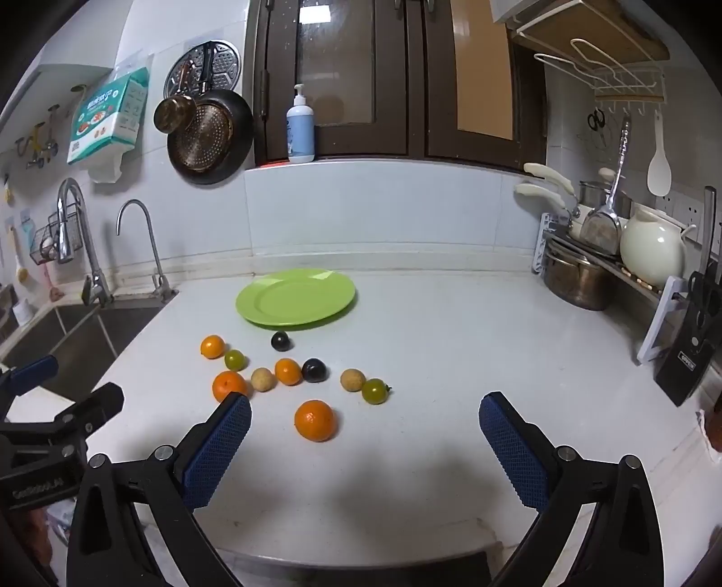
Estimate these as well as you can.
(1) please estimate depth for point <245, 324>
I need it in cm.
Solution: 43.3 centimeters
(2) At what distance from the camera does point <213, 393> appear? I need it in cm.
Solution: 27.1 centimeters
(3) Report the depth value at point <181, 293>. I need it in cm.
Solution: 54.8 centimeters
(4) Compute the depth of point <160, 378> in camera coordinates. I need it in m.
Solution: 0.309 meters
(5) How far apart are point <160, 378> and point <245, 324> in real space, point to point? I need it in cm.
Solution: 17.0 centimeters
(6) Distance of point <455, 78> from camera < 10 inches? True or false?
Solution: False
